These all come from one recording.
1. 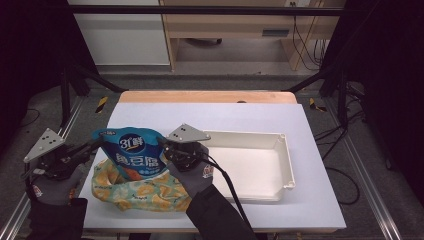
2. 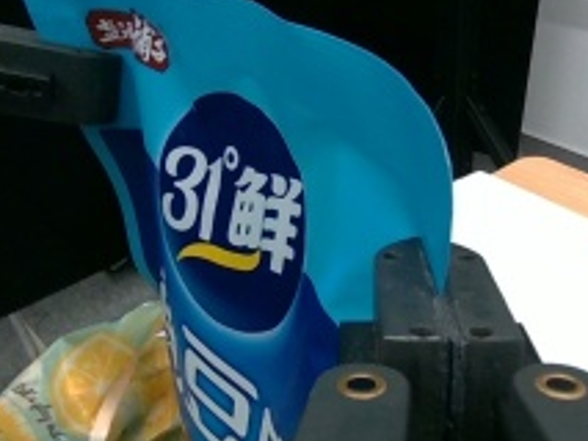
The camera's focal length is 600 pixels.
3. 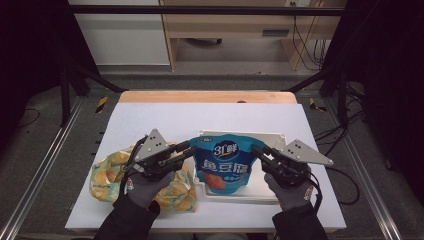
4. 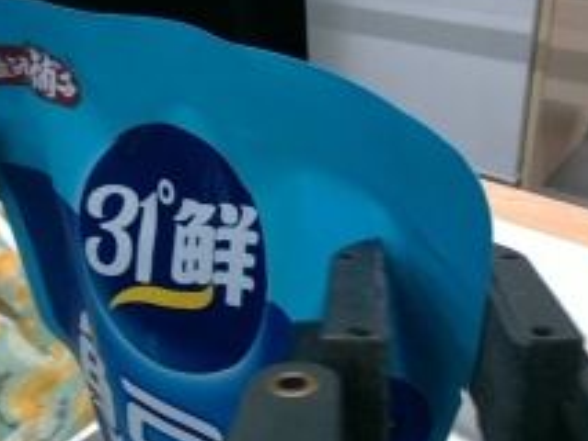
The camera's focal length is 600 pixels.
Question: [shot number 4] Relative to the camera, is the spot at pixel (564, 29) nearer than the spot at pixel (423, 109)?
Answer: yes

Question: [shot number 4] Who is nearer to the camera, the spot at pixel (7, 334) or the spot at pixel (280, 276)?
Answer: the spot at pixel (280, 276)

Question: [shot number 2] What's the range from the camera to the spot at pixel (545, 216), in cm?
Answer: 48.3 cm

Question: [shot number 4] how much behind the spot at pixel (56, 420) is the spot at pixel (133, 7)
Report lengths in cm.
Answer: 126.2 cm

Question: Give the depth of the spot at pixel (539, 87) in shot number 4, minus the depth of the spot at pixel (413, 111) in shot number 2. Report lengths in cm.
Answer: 136.8 cm

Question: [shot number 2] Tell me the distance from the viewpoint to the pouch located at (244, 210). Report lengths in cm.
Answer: 17.1 cm

